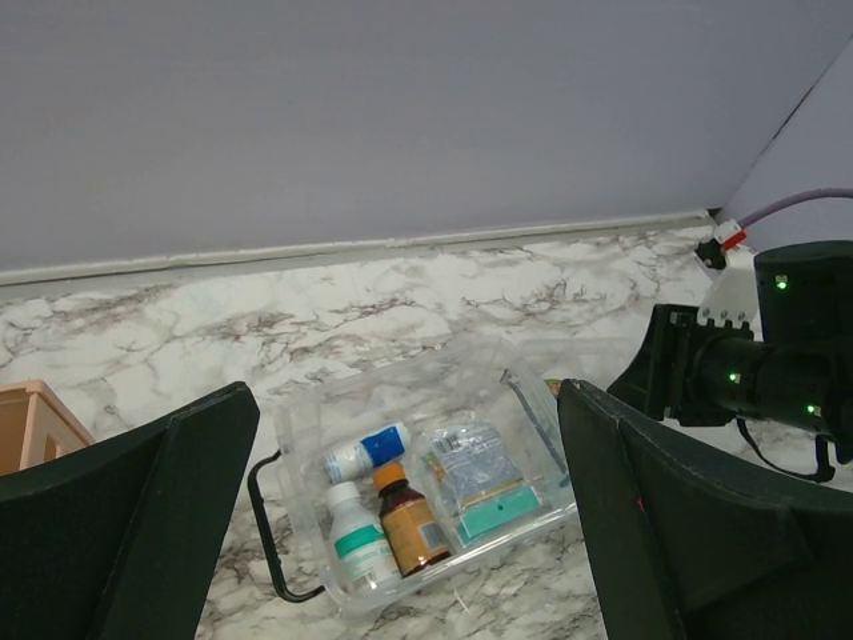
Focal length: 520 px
> Which vertical line of a 3x3 composition grid lies closer to the black handle: left or right?
[A] right
[B] left
B
> A gripper sweeps horizontally across the image from the left edge to the right edge. Which does it pass first, the black handle or the brown bottle seen at (416, 536)?
[A] the black handle
[B] the brown bottle
A
